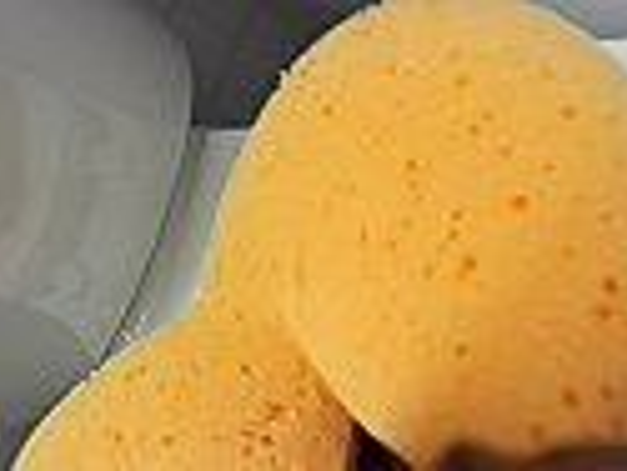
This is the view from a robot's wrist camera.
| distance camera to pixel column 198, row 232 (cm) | 32.3 |
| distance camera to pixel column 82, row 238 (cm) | 29.5 |
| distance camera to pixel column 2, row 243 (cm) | 26.8 |
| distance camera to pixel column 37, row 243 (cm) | 27.9 |
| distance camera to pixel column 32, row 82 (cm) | 26.0 |
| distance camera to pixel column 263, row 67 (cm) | 51.3 |
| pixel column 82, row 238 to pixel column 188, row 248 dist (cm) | 6.9 |
